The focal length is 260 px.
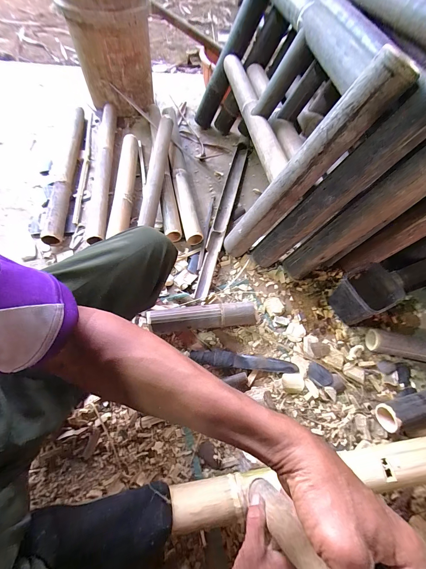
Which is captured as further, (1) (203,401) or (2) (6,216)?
(2) (6,216)

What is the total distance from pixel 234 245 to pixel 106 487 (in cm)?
60.6

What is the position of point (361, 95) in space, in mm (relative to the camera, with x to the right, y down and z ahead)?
(240, -306, 414)

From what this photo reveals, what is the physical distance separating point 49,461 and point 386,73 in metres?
0.887

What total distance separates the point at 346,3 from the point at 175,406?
0.846 metres

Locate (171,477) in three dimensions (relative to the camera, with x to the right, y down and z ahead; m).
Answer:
(-0.081, 0.375, 0.499)

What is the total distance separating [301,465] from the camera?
0.203 metres

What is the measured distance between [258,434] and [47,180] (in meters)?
0.947

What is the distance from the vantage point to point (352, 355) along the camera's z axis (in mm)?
632

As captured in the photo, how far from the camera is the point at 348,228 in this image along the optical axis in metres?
0.568

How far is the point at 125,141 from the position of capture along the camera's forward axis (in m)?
0.891

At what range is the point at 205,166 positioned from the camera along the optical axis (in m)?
0.917

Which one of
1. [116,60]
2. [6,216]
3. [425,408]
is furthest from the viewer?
[116,60]

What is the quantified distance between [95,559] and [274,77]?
3.208 feet

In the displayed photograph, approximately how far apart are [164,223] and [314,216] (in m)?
0.395

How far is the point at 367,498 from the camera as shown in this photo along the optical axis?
188mm

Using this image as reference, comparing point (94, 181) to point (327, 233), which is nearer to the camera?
point (327, 233)

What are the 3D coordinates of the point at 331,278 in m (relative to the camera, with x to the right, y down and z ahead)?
(0.336, -0.018, 0.730)

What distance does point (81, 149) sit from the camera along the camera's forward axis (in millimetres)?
925

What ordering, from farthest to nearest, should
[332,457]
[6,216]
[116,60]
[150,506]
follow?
[116,60] → [6,216] → [150,506] → [332,457]

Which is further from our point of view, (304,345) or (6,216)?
(6,216)

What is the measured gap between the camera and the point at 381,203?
50.8cm

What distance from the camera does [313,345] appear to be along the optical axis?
0.634 meters
